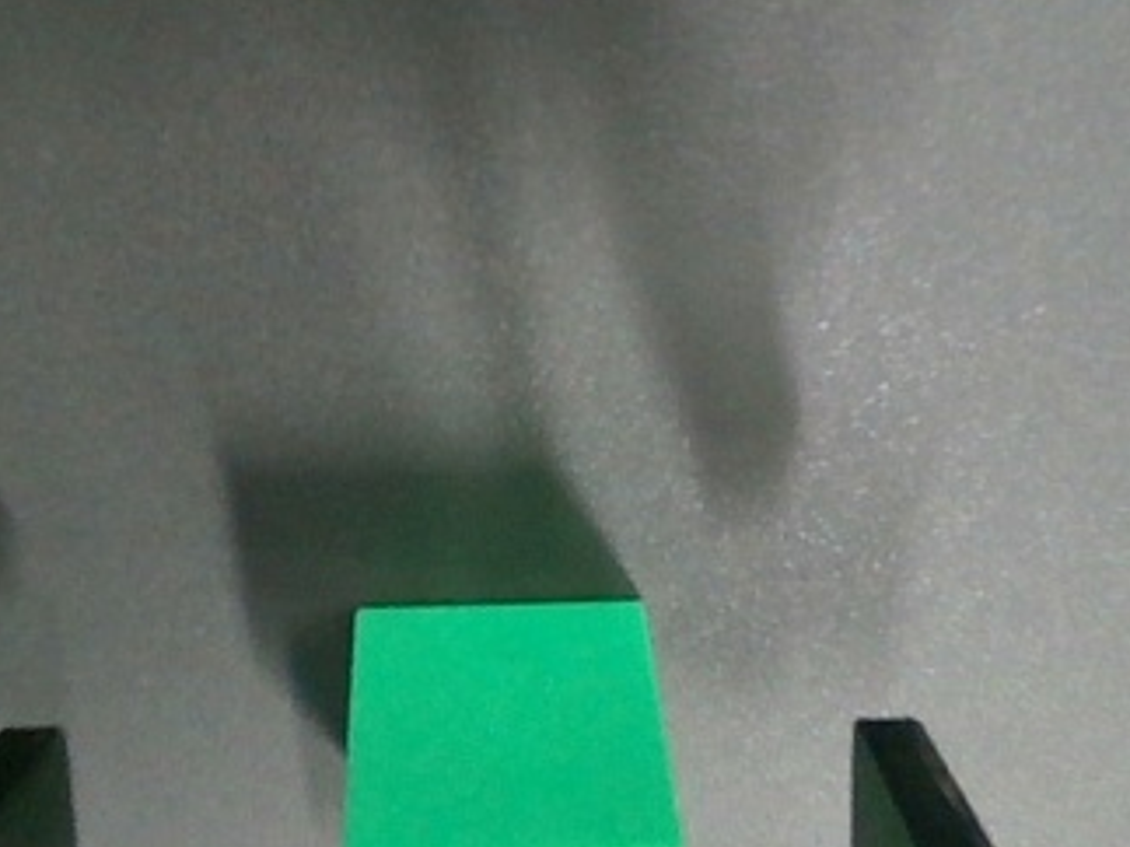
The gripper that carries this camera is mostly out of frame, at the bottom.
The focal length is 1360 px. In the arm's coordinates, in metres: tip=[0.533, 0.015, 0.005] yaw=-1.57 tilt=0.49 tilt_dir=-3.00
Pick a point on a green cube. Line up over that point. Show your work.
Green cube: at (509, 820)
Spot straight below the gripper: (468, 814)
Error right in the picture ~ 0.004 m
Error up in the picture ~ 0.023 m
Picture right, in the arm's axes = (cos(yaw), sin(yaw)) = (cos(-1.57), sin(-1.57)) = (0.001, -1.000)
Picture up, in the arm's axes = (-sin(yaw), cos(yaw)) = (1.000, 0.001)
Move = error right * picture right + error up * picture up = 0.004 * (0.001, -1.000) + 0.023 * (1.000, 0.001) = (0.023, -0.004) m
New position = tip + move = (0.533, 0.015) + (0.023, -0.004) = (0.556, 0.011) m
Distance to move = sqrt(0.023**2 + (-0.004)**2) = 0.023 m
Lined up to begin with (within 0.02 m)? 0.023 >= 0.02, so no
